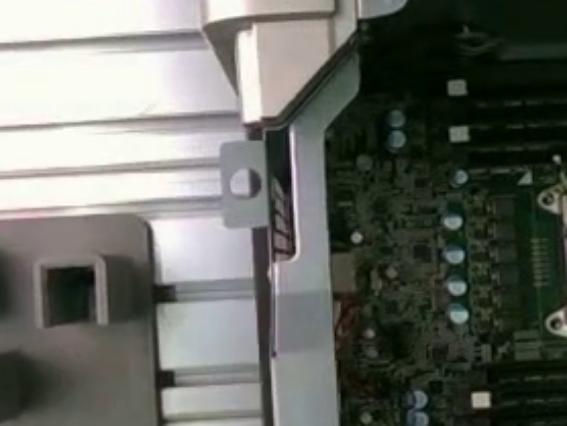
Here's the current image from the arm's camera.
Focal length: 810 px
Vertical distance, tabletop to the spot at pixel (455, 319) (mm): 26
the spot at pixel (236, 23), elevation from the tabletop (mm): 163
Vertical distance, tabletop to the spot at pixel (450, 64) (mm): 23
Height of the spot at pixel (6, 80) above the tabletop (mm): 0
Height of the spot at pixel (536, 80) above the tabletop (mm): 20
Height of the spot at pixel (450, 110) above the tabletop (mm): 22
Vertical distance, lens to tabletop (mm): 380
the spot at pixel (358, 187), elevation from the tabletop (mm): 18
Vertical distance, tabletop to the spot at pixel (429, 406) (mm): 19
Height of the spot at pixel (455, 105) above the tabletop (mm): 23
